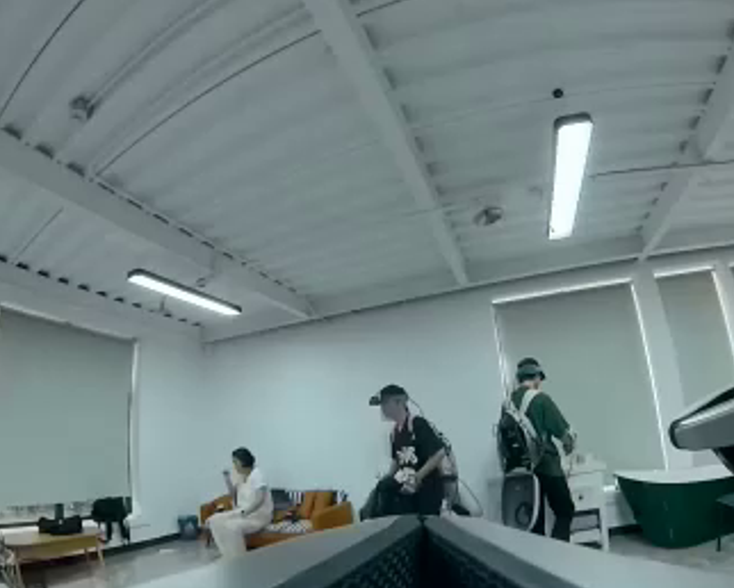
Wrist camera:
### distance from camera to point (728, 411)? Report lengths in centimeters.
Looking through the camera, point (728, 411) is about 16.0 centimeters away.

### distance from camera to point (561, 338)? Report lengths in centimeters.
Looking through the camera, point (561, 338) is about 347.5 centimeters away.

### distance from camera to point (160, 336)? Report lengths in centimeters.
Looking through the camera, point (160, 336) is about 489.1 centimeters away.

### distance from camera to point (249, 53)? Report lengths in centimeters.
Looking through the camera, point (249, 53) is about 155.7 centimeters away.

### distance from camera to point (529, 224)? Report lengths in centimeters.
Looking through the camera, point (529, 224) is about 306.7 centimeters away.

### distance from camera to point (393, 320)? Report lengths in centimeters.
Looking through the camera, point (393, 320) is about 427.5 centimeters away.

